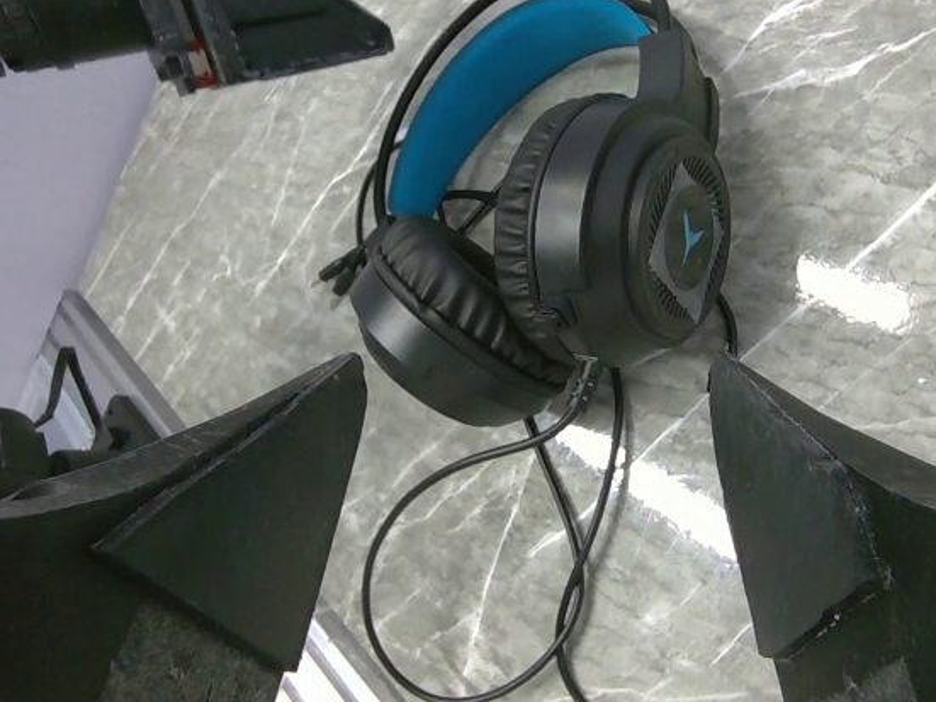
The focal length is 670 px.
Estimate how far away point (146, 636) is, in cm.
7.2
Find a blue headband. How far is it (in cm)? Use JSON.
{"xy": [556, 29], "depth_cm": 32.7}
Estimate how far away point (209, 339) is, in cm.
50.9
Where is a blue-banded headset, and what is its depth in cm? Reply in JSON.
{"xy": [605, 267], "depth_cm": 21.4}
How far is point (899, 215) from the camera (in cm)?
25.1
